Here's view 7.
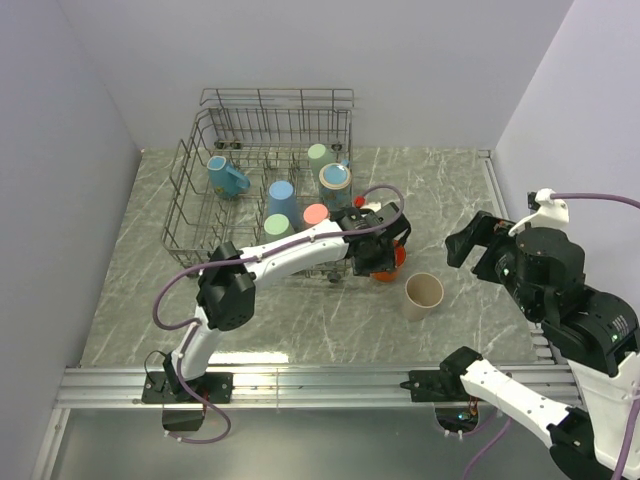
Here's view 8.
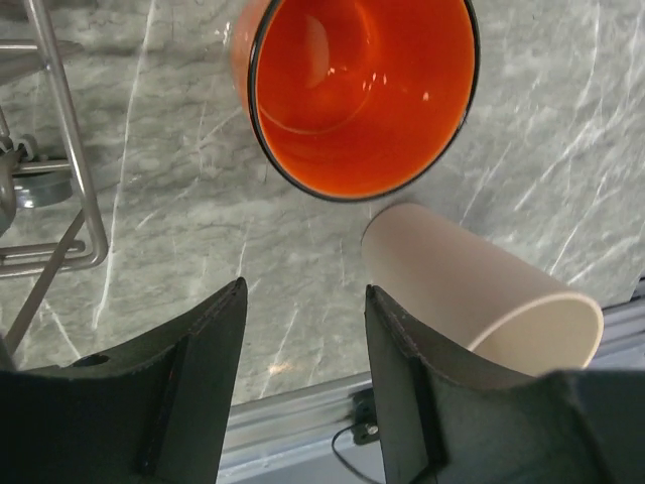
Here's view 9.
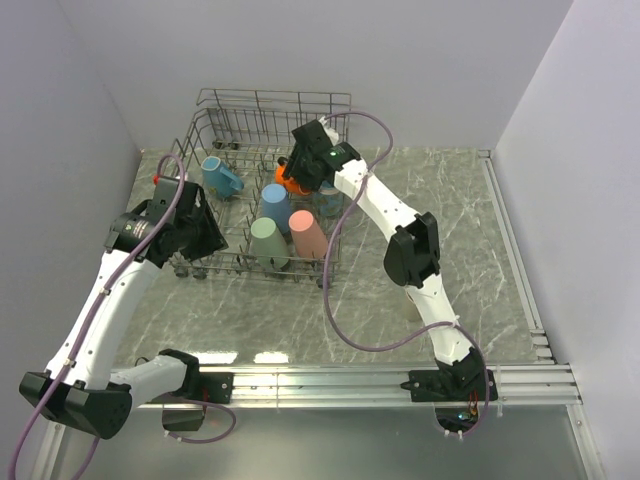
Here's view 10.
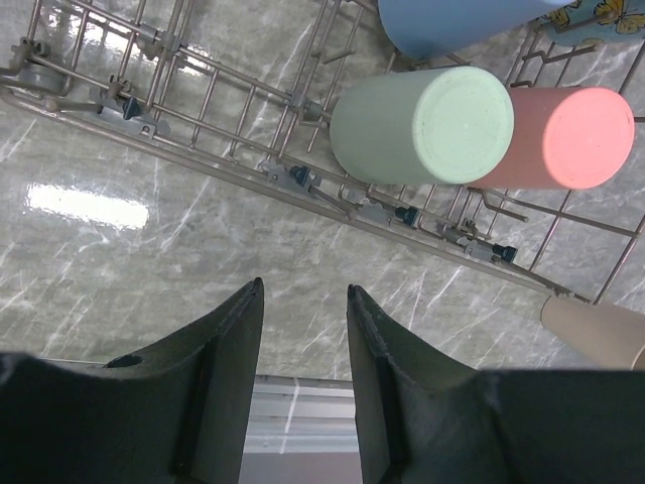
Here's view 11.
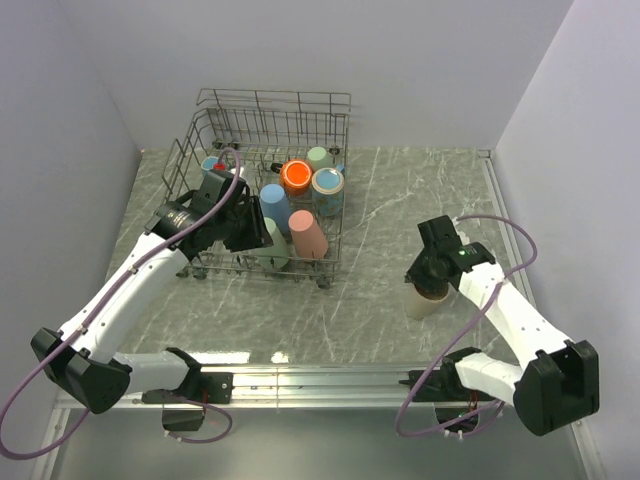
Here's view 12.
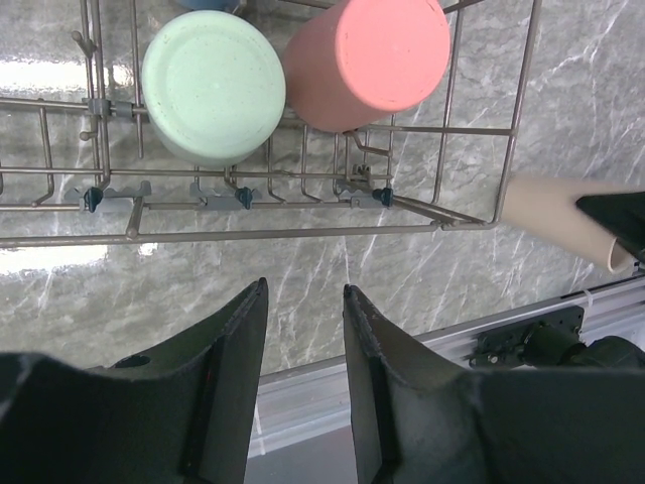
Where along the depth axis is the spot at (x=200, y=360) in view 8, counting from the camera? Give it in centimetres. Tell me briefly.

Around 9.6 cm.

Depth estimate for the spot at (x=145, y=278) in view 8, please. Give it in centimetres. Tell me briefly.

The spot at (x=145, y=278) in view 8 sits about 24.3 cm away.

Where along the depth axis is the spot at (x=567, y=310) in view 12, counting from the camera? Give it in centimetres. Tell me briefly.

Around 58.1 cm.

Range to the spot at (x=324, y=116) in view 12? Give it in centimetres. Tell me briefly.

Somewhere near 26.8 cm.

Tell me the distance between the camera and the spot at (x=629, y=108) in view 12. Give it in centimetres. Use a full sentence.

The camera is 52.9 cm from the spot at (x=629, y=108) in view 12.

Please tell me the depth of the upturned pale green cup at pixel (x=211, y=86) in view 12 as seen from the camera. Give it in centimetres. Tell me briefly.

About 16.7 cm from the camera.

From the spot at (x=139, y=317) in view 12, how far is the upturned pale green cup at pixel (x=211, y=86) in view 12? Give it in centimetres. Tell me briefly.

Looks like 25.6 cm.

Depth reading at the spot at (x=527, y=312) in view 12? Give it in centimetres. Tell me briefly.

It's about 55.1 cm away.

